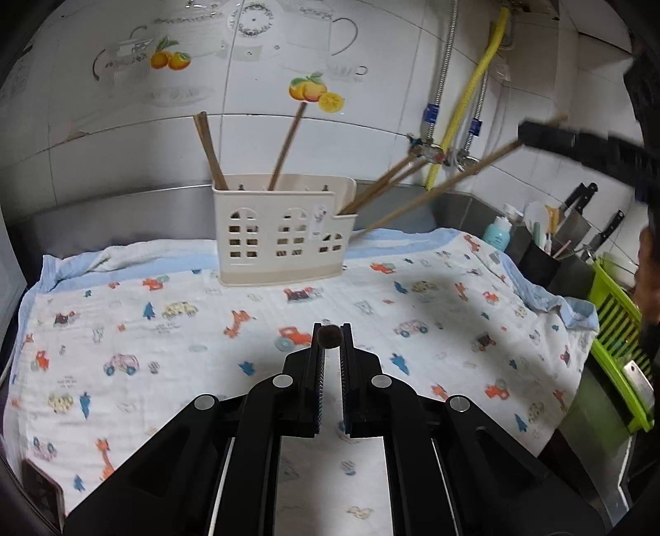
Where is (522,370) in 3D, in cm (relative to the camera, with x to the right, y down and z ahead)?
(29.4, 16.1, 28.9)

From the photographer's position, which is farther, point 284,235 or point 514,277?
point 514,277

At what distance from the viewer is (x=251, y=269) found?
33.6 cm

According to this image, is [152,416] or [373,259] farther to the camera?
[373,259]

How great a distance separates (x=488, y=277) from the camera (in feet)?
1.633

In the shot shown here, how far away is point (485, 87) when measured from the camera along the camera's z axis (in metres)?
0.397

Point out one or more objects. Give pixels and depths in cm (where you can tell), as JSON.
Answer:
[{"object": "teal bottle", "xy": [497, 233], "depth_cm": 51.8}, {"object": "cream utensil holder", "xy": [285, 231], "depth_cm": 31.7}, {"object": "cartoon-print cloth", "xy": [165, 330], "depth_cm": 25.3}, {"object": "green rack", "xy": [619, 330]}, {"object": "yellow hose", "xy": [470, 91], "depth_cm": 37.4}]

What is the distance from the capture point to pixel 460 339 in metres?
0.334

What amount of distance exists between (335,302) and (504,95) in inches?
27.68

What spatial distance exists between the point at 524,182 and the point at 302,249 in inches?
23.07

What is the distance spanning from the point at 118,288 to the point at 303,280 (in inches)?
11.60

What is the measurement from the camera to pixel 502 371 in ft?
0.945

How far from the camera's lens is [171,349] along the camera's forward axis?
0.236 metres

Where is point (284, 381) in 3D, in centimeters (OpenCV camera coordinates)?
(-1.6, 3.8, 7.8)

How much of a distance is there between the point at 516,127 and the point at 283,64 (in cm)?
58.3

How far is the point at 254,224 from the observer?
0.297m

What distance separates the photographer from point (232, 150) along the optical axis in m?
0.353

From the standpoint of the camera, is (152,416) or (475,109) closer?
(152,416)
